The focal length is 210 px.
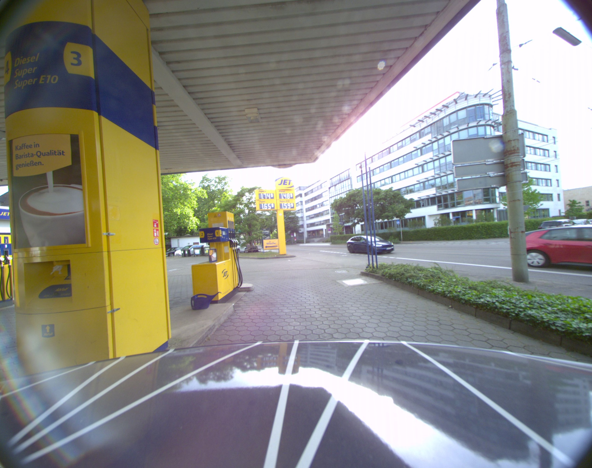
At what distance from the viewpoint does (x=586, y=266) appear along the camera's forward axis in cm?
689

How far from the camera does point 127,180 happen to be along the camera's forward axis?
2314 mm

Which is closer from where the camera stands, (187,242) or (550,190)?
(187,242)

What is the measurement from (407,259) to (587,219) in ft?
142

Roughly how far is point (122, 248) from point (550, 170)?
71.2 metres

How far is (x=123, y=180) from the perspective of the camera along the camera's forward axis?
226 cm

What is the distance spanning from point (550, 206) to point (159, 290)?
68.8m

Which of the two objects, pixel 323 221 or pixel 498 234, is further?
pixel 323 221

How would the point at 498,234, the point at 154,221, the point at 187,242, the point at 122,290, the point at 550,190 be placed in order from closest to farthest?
the point at 122,290 → the point at 154,221 → the point at 498,234 → the point at 187,242 → the point at 550,190

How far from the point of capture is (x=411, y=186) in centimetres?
4265

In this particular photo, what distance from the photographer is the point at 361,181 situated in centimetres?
830

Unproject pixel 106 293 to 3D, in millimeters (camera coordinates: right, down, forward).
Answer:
(-1815, 540, 1977)

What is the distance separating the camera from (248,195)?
2774 centimetres

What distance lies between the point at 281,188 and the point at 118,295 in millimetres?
19458

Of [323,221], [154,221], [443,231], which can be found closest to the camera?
[154,221]

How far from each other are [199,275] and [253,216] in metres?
20.5

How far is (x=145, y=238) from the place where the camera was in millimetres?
2506

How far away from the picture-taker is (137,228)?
2403 mm

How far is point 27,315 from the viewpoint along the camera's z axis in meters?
1.86

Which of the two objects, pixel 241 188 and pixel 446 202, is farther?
pixel 446 202

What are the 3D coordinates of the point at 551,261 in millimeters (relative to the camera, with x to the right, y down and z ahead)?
(9341, 942, 7652)

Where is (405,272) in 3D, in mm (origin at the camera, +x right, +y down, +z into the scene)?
(3340, 1103, 6382)

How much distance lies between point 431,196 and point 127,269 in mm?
42895
